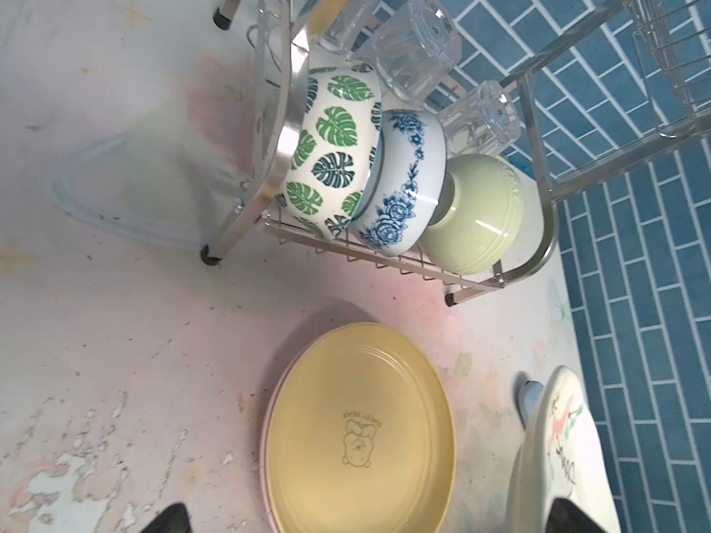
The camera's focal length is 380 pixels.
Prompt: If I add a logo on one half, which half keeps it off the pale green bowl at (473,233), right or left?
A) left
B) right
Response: A) left

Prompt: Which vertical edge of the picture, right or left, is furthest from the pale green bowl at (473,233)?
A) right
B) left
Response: B) left

